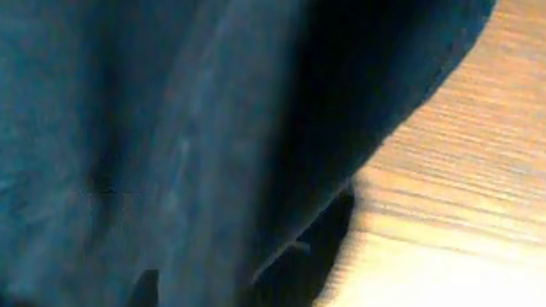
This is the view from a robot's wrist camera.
- the spot at pixel [468, 192] depth value: 0.27 meters
- the spot at pixel [406, 121] depth: 0.27 meters
- the spot at pixel [32, 4] camera range: 0.26 meters
